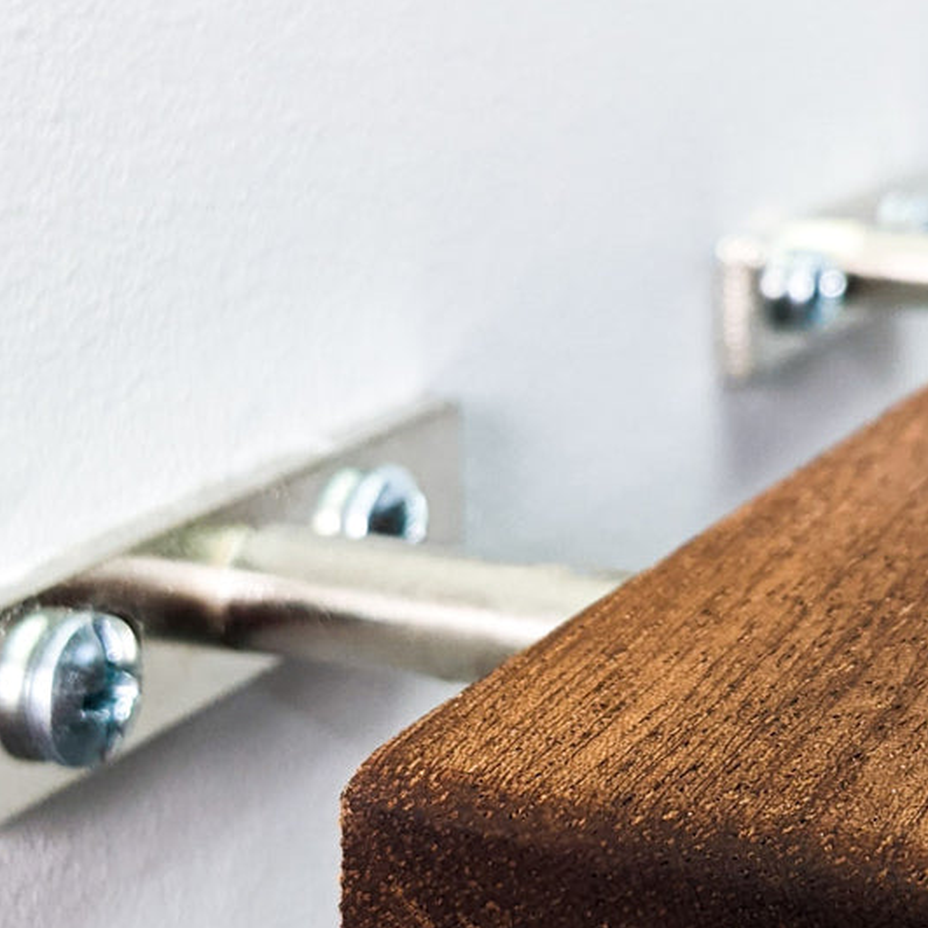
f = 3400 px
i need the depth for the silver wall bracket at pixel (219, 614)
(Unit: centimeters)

around 35.5 centimeters

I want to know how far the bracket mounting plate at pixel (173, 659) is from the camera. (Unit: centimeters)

around 35.7 centimeters

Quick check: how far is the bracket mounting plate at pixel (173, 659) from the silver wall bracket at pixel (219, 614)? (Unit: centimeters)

around 0.7 centimeters

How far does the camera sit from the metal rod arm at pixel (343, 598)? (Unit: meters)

around 0.348 meters

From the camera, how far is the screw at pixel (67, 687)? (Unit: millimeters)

around 337 millimeters

